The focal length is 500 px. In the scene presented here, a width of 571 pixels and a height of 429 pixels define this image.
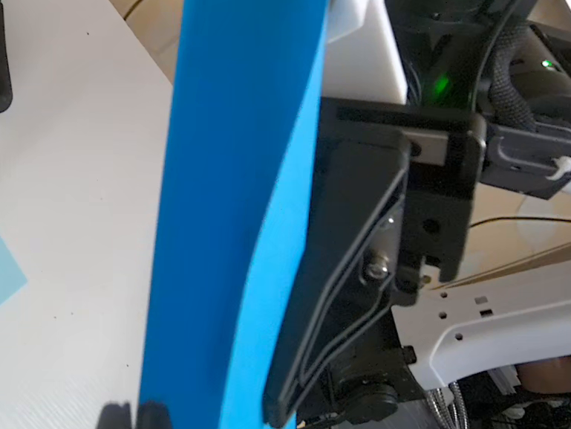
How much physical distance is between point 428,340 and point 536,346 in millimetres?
72

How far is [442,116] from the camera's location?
202mm

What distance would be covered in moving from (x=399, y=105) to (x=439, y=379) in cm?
32.6

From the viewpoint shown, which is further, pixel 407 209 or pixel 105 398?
pixel 105 398

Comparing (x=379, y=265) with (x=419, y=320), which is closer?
(x=379, y=265)

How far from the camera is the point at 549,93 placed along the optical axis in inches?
11.46

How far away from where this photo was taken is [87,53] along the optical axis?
0.485 meters

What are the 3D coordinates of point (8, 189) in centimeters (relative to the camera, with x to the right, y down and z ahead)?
(-20.5, -1.4, 33.5)

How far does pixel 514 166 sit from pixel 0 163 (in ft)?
1.057

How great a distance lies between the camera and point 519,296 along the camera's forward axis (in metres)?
0.469

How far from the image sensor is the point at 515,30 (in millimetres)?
263

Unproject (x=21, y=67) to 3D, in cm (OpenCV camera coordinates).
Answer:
(-23.0, -12.1, 38.9)

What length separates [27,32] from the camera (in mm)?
411

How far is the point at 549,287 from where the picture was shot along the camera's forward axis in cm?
46.8

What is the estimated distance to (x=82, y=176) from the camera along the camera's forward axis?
1.358 feet

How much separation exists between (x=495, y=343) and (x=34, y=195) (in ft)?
1.224

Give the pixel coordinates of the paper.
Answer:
[243, 166]

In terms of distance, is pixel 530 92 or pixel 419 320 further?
pixel 419 320
